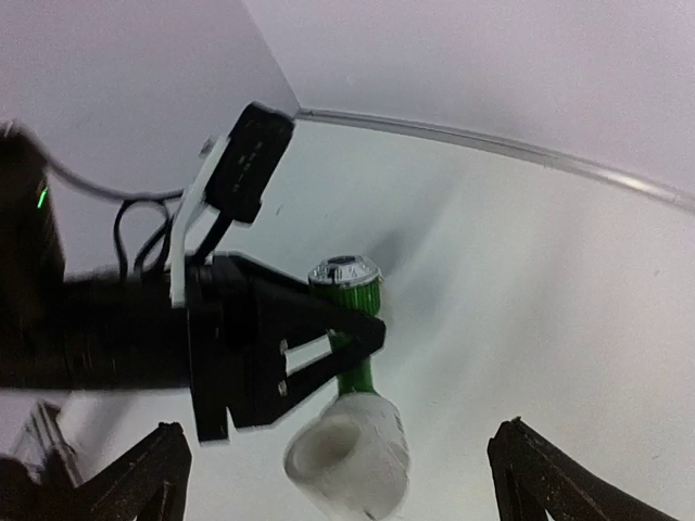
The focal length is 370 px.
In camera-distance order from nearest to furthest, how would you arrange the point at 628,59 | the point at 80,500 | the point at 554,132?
the point at 80,500 < the point at 628,59 < the point at 554,132

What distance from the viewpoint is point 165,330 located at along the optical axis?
0.149 meters

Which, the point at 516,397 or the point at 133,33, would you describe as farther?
the point at 133,33

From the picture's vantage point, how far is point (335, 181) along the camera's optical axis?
20.68 inches

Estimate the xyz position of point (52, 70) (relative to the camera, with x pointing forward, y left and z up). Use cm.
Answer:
(35.3, 38.5, 25.6)

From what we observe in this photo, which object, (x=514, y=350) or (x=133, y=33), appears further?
(x=133, y=33)

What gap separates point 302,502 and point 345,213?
34.5cm

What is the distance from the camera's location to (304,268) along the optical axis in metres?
0.453

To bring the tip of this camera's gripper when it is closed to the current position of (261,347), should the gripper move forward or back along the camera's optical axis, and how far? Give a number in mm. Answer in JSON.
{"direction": "forward", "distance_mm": 59}

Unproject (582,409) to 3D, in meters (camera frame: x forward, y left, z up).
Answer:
(0.267, -0.216, -0.132)

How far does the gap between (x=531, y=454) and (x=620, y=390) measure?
0.296m

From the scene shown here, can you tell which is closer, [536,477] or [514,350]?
[536,477]

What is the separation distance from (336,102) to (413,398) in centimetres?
53.5

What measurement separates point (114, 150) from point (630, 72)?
0.676 metres

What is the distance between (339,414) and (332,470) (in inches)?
1.01

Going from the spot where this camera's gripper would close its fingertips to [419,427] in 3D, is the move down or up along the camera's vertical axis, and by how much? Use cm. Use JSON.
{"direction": "down", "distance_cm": 9.8}

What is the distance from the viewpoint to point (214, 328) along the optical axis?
0.136 metres

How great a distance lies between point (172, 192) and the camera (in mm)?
586

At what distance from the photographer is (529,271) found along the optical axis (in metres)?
0.358

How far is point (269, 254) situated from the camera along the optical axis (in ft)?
1.593

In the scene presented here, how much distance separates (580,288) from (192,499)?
46.4 cm

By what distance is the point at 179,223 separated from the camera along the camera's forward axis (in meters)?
0.144

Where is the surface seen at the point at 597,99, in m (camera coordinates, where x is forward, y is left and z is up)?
(0.331, -0.296, 0.186)

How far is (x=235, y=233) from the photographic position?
531 millimetres

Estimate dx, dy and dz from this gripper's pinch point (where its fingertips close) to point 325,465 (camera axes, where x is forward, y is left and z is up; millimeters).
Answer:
(36, 8, -28)

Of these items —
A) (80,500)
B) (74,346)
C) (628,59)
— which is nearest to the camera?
(80,500)

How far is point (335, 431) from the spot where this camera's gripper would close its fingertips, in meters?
0.049
